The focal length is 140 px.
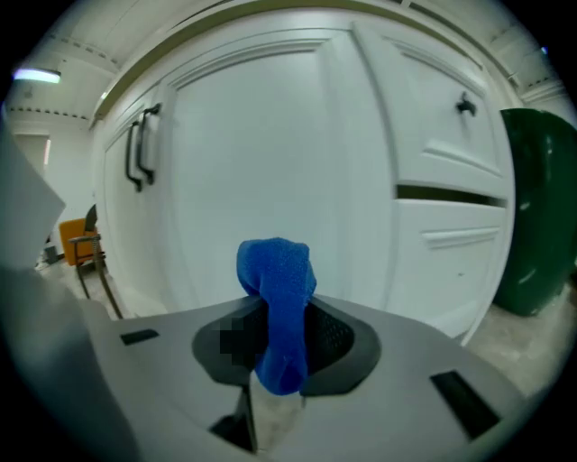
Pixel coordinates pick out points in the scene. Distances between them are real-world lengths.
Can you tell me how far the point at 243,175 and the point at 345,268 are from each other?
0.433 ft

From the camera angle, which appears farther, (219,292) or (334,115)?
(219,292)

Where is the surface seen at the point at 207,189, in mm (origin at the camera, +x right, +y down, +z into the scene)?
(-85, -39, 127)

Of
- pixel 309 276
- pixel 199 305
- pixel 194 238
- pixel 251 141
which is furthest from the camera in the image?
pixel 199 305

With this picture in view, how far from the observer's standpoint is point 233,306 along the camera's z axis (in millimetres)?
74

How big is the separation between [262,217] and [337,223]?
0.225 feet

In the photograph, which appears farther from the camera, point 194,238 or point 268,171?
point 194,238

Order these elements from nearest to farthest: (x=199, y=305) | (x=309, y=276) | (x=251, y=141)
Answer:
(x=309, y=276) → (x=251, y=141) → (x=199, y=305)

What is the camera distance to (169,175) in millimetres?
129

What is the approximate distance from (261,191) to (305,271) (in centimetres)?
7.9

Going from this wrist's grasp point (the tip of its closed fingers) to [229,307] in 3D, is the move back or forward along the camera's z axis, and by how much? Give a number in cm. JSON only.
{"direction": "back", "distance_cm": 3.4}

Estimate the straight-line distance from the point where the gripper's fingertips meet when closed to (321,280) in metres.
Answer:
0.046

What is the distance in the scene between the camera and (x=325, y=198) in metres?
0.115

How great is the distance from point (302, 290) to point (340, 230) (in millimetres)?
65

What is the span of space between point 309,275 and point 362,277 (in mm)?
73

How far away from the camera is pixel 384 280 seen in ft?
0.398

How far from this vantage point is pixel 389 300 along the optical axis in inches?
4.93

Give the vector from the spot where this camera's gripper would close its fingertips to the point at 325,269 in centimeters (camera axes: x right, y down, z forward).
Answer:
(4.3, -1.2, 2.1)

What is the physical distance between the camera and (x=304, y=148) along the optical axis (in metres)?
0.109

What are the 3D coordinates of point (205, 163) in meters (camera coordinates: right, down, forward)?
(-0.088, -0.066, 0.121)

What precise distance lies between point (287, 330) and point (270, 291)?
0.028 m

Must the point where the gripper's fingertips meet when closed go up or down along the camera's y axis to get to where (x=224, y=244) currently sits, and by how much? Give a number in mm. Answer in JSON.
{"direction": "up", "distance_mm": 35}

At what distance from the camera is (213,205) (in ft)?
0.425

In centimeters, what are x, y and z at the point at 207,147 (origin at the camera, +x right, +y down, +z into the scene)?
(-8.5, -8.3, 11.8)

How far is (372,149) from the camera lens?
10.0 centimetres

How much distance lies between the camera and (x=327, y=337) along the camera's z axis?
0.217 ft

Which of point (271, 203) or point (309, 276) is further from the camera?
point (271, 203)
